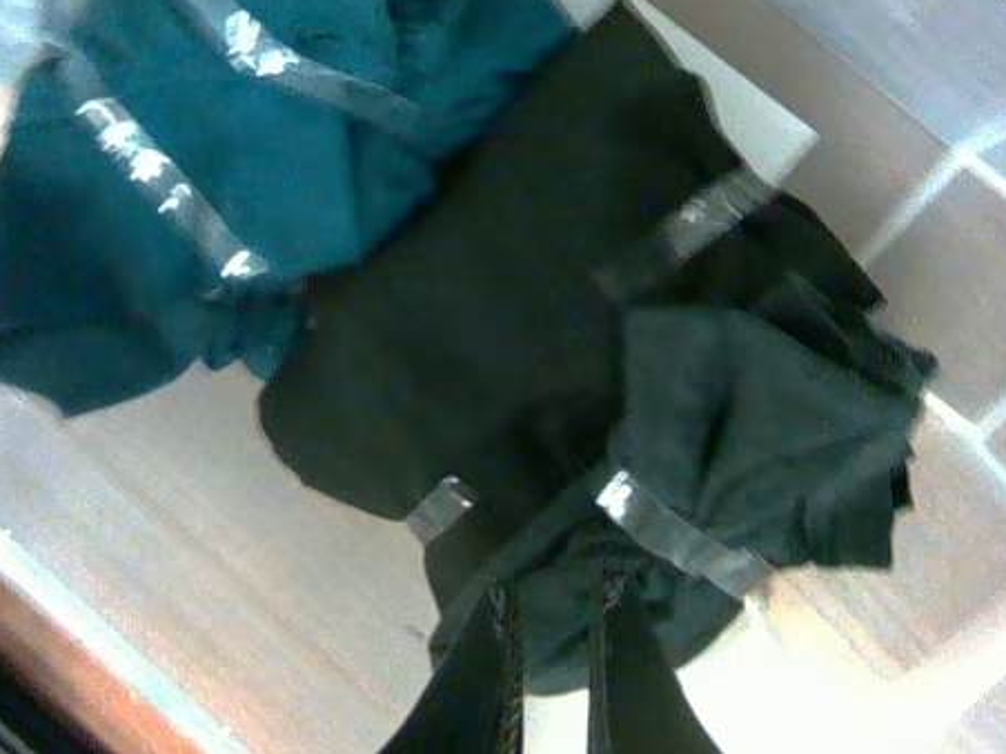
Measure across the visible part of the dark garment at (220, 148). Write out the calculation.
Physical span ≈ 13.1 cm
Edges: (77, 22), (351, 263)
Apparent span = √((351 − 77)² + (263 − 22)²) = 365 px
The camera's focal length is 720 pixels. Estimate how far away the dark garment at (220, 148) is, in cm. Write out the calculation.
Distance from the camera = focal length × physical span / apparent span = 720 × 13.1 / 365 = 25.8 cm
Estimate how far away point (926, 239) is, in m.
0.254
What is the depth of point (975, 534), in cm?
26.9
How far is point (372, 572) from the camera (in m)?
0.326
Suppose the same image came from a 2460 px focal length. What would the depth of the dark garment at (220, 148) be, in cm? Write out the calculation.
Distance from the camera = focal length × physical span / apparent span = 2460 × 13.1 / 365 = 88.3 cm
